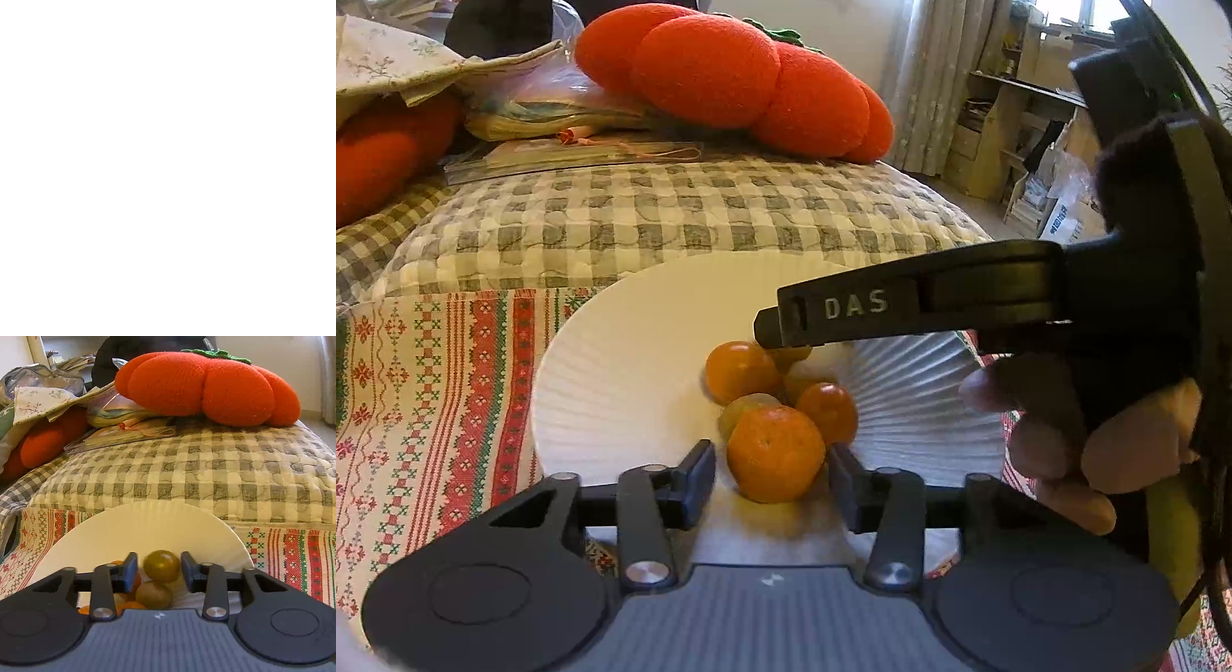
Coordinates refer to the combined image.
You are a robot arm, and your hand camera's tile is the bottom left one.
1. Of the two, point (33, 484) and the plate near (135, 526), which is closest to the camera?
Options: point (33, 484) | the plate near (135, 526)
the plate near (135, 526)
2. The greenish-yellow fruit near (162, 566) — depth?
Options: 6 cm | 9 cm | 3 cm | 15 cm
15 cm
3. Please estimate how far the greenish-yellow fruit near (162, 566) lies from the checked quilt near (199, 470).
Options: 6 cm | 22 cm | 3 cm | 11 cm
11 cm
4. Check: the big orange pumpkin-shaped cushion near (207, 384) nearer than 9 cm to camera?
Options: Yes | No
No
